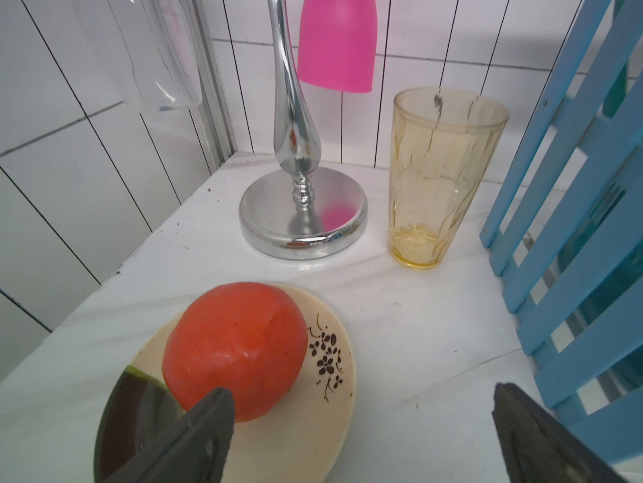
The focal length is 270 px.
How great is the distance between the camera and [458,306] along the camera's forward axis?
230 millimetres

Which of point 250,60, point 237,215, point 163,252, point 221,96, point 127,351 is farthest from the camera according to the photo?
point 221,96

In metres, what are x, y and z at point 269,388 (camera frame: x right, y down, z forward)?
(-0.026, 0.072, 0.146)

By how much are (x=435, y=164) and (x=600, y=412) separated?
16.7 centimetres

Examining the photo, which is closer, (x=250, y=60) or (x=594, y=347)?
(x=594, y=347)

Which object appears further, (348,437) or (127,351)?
(127,351)

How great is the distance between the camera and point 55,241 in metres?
0.281

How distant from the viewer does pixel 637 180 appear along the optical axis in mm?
123

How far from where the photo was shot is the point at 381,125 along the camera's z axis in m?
0.391

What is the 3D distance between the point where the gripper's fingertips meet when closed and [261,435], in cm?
10.5

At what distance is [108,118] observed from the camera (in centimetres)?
31.4

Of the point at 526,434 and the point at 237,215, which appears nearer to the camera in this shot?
the point at 526,434

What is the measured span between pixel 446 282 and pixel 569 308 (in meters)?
0.096

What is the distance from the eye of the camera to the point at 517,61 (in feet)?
1.022

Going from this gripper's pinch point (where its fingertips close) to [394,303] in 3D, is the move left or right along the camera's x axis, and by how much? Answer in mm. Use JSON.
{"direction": "right", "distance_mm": 55}

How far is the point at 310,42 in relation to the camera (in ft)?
0.845

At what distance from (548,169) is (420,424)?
202 millimetres

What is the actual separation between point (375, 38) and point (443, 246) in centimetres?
20.3

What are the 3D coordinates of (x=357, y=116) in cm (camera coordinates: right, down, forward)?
(5.5, -17.0, 39.2)

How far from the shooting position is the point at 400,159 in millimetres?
200

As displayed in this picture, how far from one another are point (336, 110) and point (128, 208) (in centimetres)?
29.0

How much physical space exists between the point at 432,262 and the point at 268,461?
0.192 metres

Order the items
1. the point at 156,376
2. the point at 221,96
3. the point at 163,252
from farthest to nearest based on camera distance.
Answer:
1. the point at 221,96
2. the point at 163,252
3. the point at 156,376

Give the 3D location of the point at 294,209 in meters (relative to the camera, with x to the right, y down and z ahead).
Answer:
(-0.027, -0.033, 0.299)

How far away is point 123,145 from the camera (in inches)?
13.03

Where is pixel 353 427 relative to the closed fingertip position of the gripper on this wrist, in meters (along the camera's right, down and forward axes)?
(0.010, 0.061, 0.077)

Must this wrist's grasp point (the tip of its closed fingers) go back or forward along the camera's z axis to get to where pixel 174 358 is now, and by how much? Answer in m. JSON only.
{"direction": "forward", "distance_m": 0.054}
